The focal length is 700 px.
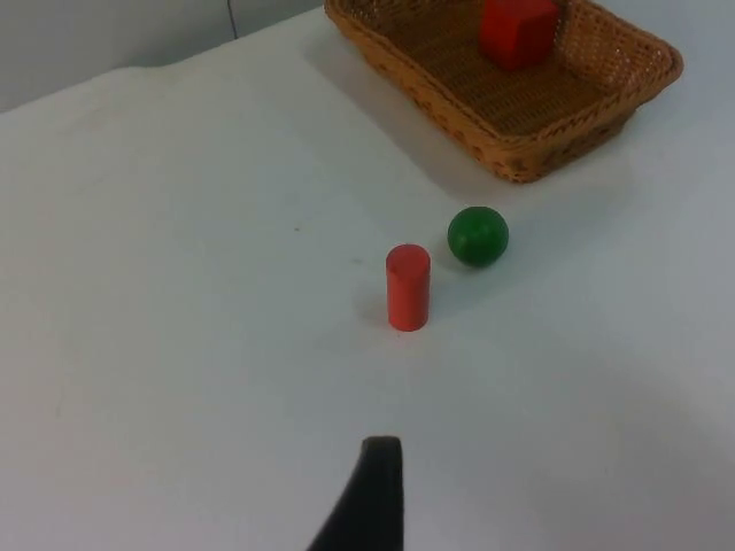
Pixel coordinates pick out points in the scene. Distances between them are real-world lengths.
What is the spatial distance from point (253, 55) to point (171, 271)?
0.972 ft

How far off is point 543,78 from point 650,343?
0.297 metres

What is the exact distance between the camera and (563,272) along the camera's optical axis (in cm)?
52.2

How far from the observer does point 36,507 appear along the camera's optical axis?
42.6 cm

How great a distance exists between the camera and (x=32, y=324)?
0.516 meters

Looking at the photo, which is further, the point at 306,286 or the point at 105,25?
the point at 105,25

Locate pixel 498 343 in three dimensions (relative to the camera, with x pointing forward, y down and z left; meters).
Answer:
(0.484, 0.038, -0.087)

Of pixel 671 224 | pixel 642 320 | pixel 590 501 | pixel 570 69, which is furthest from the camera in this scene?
pixel 570 69

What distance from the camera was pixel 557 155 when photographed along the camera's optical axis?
570 mm

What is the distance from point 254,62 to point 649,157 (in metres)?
0.394

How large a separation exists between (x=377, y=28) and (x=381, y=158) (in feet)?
0.586

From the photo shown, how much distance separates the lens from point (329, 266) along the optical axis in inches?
21.20

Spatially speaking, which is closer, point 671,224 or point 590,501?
point 590,501

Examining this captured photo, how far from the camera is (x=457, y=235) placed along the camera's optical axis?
1.680ft

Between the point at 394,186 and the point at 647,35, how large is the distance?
0.802 ft

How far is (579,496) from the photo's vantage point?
413mm

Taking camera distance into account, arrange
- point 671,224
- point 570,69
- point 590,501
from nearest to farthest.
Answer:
point 590,501, point 671,224, point 570,69

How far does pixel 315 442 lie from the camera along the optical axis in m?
0.444

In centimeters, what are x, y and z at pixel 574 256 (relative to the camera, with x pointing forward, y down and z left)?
(53.2, -2.4, -15.3)

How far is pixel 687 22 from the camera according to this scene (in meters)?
0.729

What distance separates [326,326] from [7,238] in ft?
0.920

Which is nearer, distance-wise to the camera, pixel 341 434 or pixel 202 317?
pixel 341 434

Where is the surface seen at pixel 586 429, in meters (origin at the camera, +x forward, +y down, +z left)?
(0.440, 0.088, -0.133)
